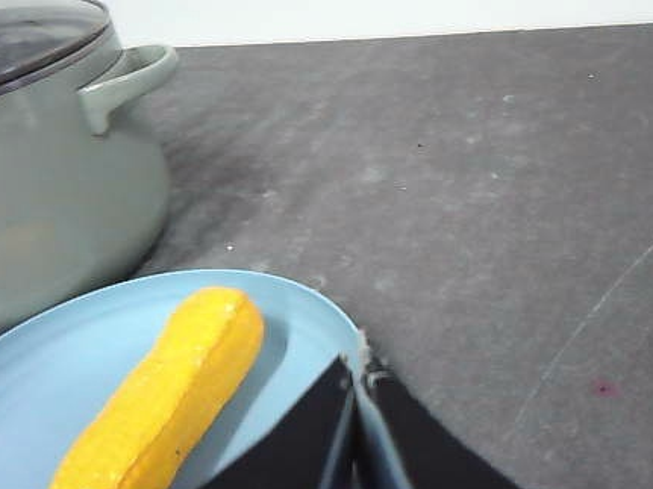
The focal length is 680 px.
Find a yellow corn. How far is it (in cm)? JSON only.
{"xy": [131, 451], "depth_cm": 24.5}
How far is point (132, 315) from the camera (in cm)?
35.3
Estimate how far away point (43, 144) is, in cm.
32.6
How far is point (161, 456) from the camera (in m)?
0.252
